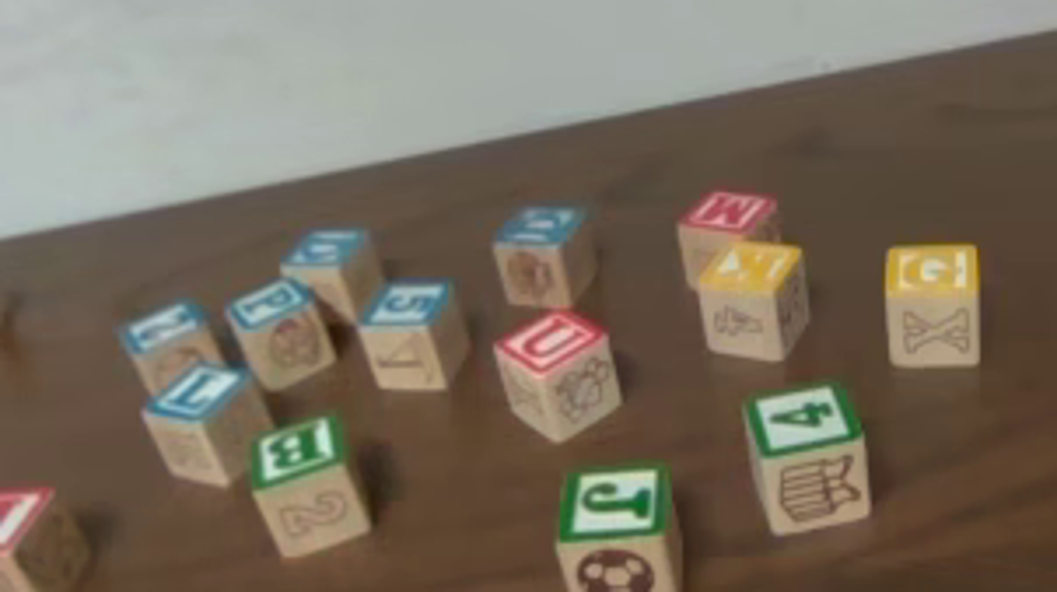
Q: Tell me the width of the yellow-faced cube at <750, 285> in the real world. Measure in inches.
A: approximately 1.5 inches
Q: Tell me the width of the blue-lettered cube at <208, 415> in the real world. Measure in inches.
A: approximately 1.6 inches
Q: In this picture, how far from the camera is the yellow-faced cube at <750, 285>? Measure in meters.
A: approximately 0.398 meters
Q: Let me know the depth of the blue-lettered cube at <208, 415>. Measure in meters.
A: approximately 0.393 meters
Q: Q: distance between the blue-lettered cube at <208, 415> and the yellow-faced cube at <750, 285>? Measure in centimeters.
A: approximately 19.4 centimeters
